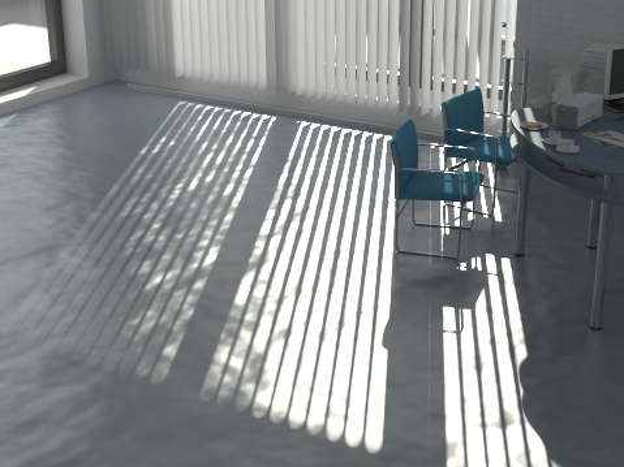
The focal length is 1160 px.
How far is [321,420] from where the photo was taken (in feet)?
17.2

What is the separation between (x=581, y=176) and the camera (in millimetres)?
6069

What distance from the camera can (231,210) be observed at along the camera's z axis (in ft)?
25.7

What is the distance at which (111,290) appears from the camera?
6.60 metres

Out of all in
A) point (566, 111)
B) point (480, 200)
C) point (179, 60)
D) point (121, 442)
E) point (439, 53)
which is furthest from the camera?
point (179, 60)

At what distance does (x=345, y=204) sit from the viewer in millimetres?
7900

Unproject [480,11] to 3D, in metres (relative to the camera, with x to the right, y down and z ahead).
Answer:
(1.37, -1.81, 9.40)

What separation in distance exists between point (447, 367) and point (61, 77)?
6351 millimetres

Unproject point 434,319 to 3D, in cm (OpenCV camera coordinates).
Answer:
(66, 46, 621)

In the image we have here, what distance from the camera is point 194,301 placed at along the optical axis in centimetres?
646

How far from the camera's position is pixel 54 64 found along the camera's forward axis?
1085cm

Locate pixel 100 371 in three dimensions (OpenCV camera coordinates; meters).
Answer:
(-1.03, 0.68, 5.70)

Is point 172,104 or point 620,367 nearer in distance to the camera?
point 620,367

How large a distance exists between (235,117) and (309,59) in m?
0.81

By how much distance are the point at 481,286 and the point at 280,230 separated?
1.49 meters

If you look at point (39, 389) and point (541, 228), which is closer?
point (39, 389)

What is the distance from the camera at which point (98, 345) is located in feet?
19.6

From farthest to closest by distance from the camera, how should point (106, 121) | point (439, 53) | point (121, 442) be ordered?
point (106, 121)
point (439, 53)
point (121, 442)

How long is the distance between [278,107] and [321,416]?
5370mm

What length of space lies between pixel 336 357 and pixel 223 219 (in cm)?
211

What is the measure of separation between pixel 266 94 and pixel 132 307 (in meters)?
4.31

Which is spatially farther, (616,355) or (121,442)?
(616,355)

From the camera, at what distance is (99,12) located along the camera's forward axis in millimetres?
10867
